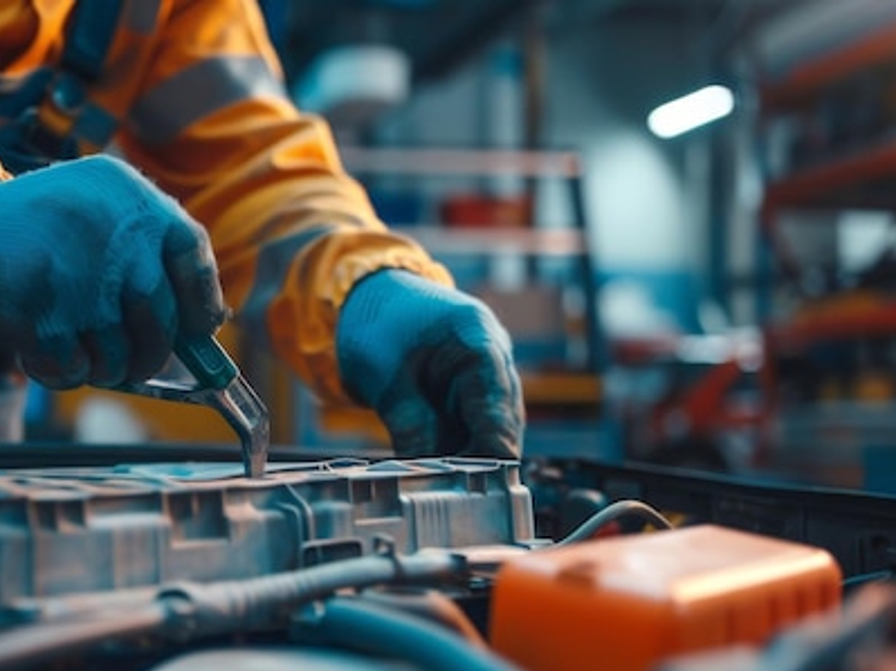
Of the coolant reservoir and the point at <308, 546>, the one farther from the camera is the point at <308, 546>.
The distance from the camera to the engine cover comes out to 0.731 meters.
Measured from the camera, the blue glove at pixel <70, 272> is 0.864 meters away.
